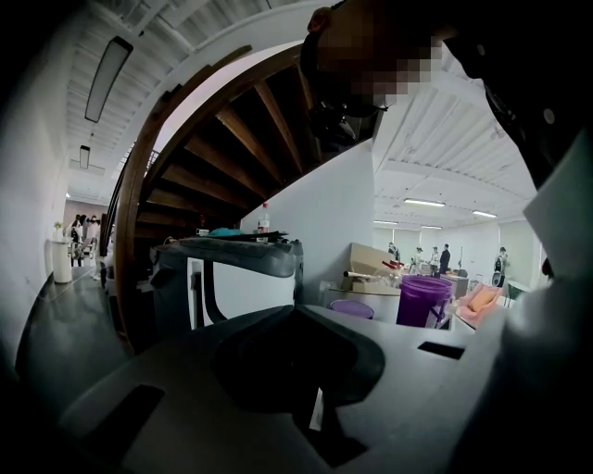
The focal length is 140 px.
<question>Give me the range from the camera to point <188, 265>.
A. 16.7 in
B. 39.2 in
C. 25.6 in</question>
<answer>A</answer>
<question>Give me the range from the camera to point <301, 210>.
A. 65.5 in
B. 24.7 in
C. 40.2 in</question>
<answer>A</answer>
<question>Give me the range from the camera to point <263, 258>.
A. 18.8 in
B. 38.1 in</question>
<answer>A</answer>
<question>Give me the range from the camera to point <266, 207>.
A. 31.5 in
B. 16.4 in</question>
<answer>A</answer>
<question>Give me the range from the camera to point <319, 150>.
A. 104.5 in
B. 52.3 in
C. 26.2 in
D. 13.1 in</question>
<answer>B</answer>
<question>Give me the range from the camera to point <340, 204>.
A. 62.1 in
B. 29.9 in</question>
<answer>A</answer>
